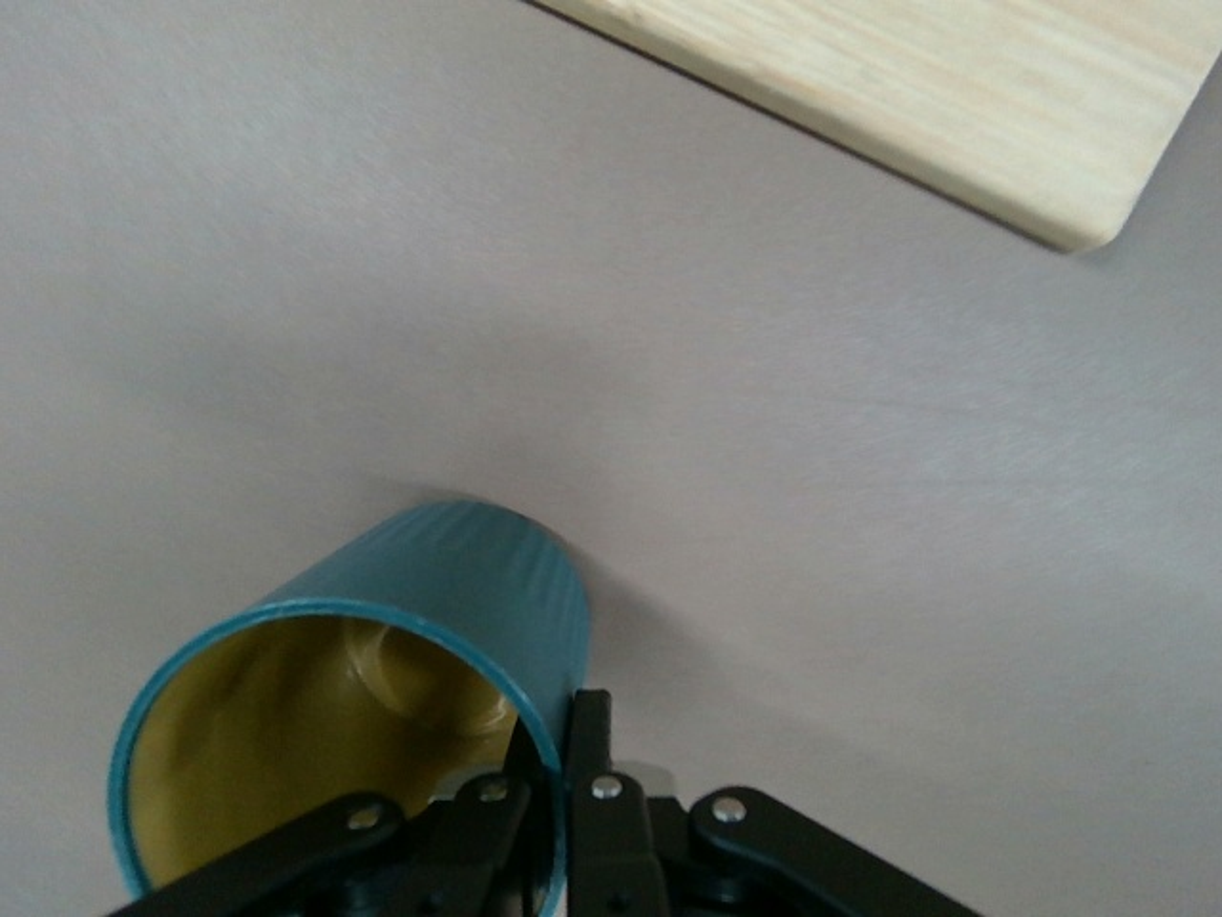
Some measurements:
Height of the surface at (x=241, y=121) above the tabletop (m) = 0.00
